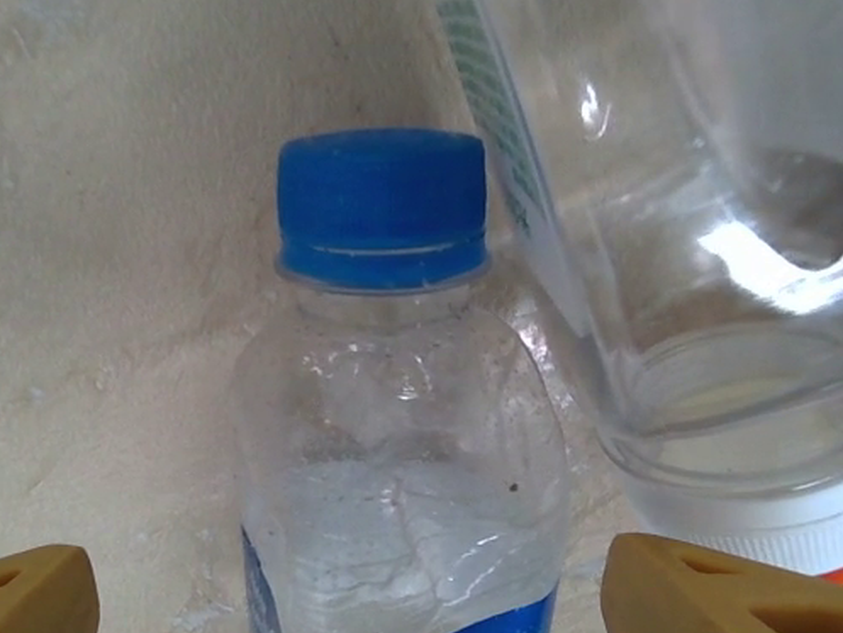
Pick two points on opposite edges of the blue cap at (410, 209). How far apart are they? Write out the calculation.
Actual span ≈ 2.8 cm
Edge pixels: (279, 209), (485, 209)
Apparent span = 485 - 279 = 206 px
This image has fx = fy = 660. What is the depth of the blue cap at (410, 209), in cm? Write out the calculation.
Depth = focal length · actual span / apparent span = 660 · 2.8 / 206 = 9.0 cm
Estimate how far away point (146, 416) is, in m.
0.15
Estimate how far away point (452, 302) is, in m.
0.09
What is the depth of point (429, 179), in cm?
8.3
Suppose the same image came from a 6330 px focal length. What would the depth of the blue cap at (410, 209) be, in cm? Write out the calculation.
Depth = focal length · actual span / apparent span = 6330 · 2.8 / 206 = 86.0 cm
